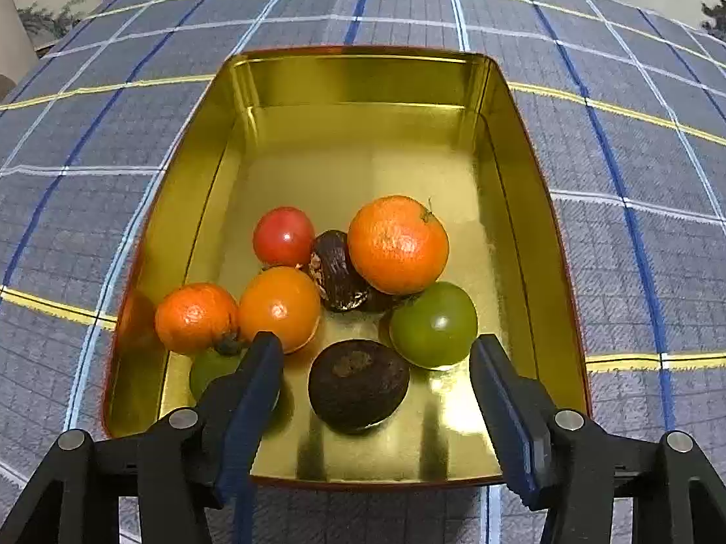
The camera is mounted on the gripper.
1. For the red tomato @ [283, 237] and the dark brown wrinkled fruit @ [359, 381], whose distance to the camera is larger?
the red tomato
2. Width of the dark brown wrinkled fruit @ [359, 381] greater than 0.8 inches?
yes
